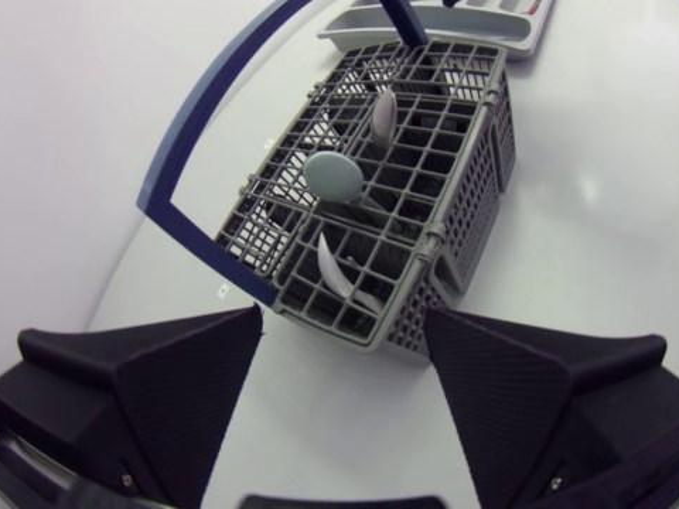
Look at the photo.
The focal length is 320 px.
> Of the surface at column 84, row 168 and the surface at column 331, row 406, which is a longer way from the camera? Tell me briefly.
The surface at column 84, row 168 is deeper.
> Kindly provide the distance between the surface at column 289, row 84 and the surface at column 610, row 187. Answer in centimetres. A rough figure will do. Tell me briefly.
That's roughly 54 centimetres.
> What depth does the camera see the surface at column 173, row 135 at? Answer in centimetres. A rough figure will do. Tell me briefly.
It's 11 centimetres away.
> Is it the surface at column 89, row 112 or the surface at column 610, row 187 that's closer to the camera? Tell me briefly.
The surface at column 610, row 187 is nearer.
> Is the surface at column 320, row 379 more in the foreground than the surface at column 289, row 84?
yep
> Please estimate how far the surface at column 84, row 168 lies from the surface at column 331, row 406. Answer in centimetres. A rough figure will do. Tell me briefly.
Roughly 61 centimetres.
